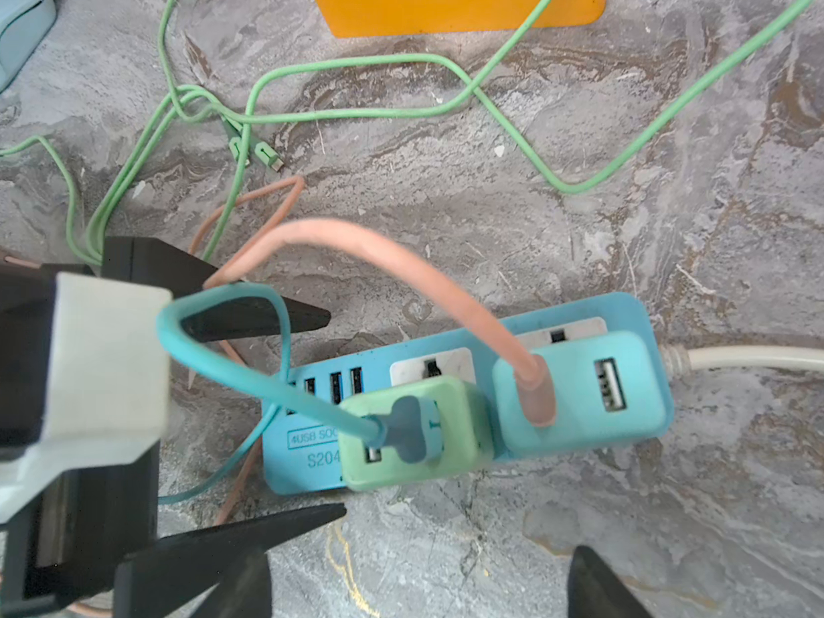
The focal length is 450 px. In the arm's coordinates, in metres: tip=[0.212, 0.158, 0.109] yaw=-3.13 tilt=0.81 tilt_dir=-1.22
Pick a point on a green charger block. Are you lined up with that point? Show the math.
Green charger block: at (374, 470)
Going straight down, the gripper lands at: (504, 520)
Gap right in the picture ≈ -0.025 m
Gap up in the picture ≈ 0.018 m
Picture right, in the arm's axes = (cos(yaw), sin(yaw)) = (cos(-3.13), sin(-3.13)) = (-1.000, -0.012)
Picture up, in the arm's axes = (-sin(yaw), cos(yaw)) = (0.012, -1.000)
Move = gap right × picture right + gap up × picture up = -0.025 × (-1.000, -0.012) + 0.018 × (0.012, -1.000) = (0.025, -0.018) m
Goal = tip + move = (0.212, 0.158) + (0.025, -0.018) = (0.237, 0.140) m
Length of the move = √(0.025² + (-0.018)²) = 0.031 m
Lined up (within 0.02 m)? 0.031 ≥ 0.02, so no
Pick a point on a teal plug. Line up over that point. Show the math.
Teal plug: at (615, 403)
Going straight down, the gripper lands at: (504, 520)
Gap right in the picture ≈ 0.042 m
Gap up in the picture ≈ 0.036 m
Picture right, in the arm's axes = (cos(yaw), sin(yaw)) = (cos(-3.13), sin(-3.13)) = (-1.000, -0.012)
Picture up, in the arm's axes = (-sin(yaw), cos(yaw)) = (0.012, -1.000)
Move = gap right × picture right + gap up × picture up = 0.042 × (-1.000, -0.012) + 0.036 × (0.012, -1.000) = (-0.042, -0.037) m
Goal = tip + move = (0.212, 0.158) + (-0.042, -0.037) = (0.170, 0.121) m
Length of the move = √((-0.042)² + (-0.037)²) = 0.056 m
Lined up already (within 0.02 m)? 0.056 ≥ 0.02, so no
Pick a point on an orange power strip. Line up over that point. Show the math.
Orange power strip: at (369, 1)
Going straight down, the gripper lands at: (504, 520)
Gap right in the picture ≈ -0.058 m
Gap up in the picture ≈ 0.248 m
Picture right, in the arm's axes = (cos(yaw), sin(yaw)) = (cos(-3.13), sin(-3.13)) = (-1.000, -0.012)
Picture up, in the arm's axes = (-sin(yaw), cos(yaw)) = (0.012, -1.000)
Move = gap right × picture right + gap up × picture up = -0.058 × (-1.000, -0.012) + 0.248 × (0.012, -1.000) = (0.061, -0.247) m
Goal = tip + move = (0.212, 0.158) + (0.061, -0.247) = (0.273, -0.089) m
Length of the move = √(0.061² + (-0.247)²) = 0.254 m
Lined up already (within 0.02 m)? 0.254 ≥ 0.02, so no
